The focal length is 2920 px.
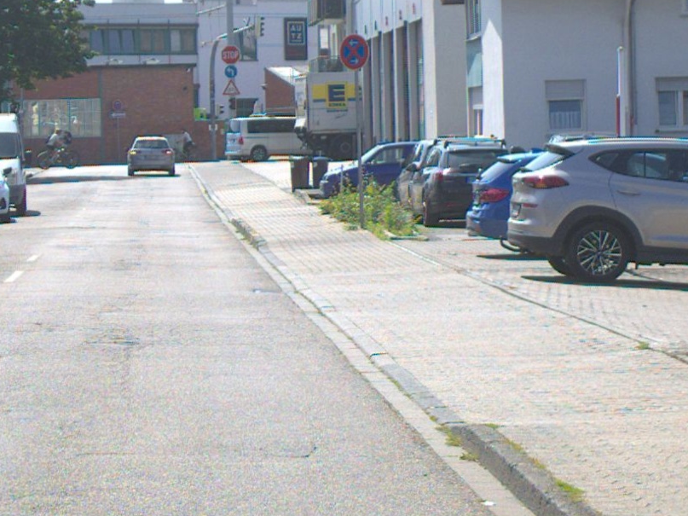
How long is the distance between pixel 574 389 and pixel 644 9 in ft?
177

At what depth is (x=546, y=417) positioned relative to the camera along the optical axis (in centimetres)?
1690

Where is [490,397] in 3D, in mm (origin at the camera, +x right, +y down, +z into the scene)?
(920, 868, 18511)

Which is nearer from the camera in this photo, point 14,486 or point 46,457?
point 14,486

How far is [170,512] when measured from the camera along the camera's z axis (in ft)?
41.2

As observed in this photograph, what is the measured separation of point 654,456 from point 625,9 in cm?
5877

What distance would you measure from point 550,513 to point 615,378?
6744 millimetres

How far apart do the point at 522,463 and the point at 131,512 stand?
217cm

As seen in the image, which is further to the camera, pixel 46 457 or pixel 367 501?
pixel 46 457

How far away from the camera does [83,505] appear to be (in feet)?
41.5

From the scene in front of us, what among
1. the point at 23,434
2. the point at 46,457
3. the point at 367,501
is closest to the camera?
the point at 367,501

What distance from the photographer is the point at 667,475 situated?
42.7ft

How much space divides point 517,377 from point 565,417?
2.64 metres

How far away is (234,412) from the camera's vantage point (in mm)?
17385

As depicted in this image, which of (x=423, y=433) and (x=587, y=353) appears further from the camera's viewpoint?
(x=587, y=353)

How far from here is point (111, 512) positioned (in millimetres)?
12535

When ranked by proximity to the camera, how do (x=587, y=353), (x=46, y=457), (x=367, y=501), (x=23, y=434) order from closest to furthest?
(x=367, y=501)
(x=46, y=457)
(x=23, y=434)
(x=587, y=353)

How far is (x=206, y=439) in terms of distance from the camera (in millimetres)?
15872

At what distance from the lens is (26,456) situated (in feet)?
48.2

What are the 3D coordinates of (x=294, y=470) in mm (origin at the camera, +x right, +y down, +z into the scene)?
(-242, 1040, 14453)

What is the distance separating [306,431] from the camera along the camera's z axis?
16.4 meters

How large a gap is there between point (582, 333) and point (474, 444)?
8.56m

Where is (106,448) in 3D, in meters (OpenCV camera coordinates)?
(-1.24, 0.99, 15.21)
